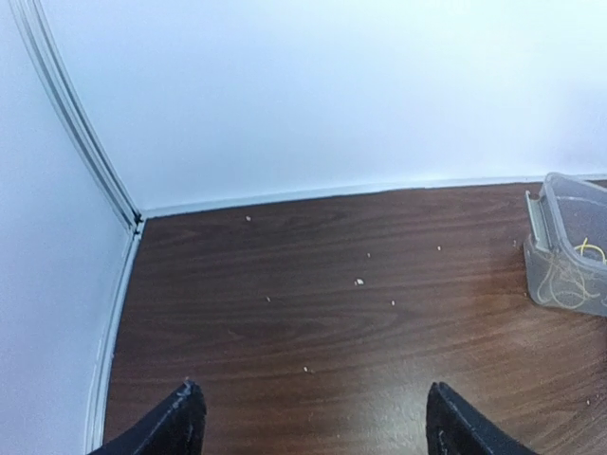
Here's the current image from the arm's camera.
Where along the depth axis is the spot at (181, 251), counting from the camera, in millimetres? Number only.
485
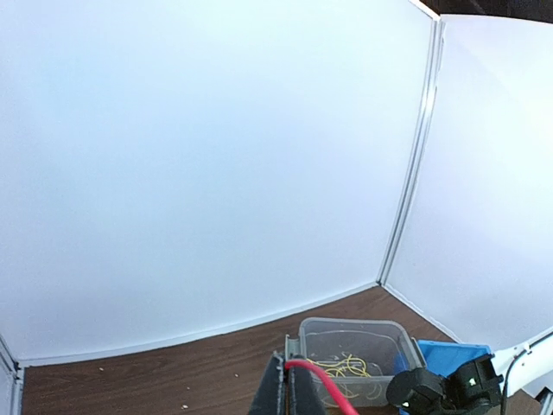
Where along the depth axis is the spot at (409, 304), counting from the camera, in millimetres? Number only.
916
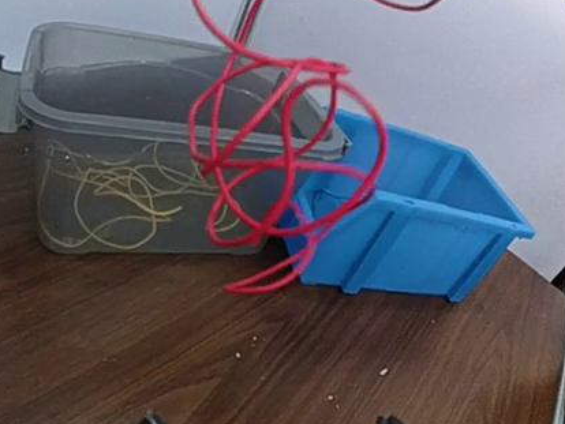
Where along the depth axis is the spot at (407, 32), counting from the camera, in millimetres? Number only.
675
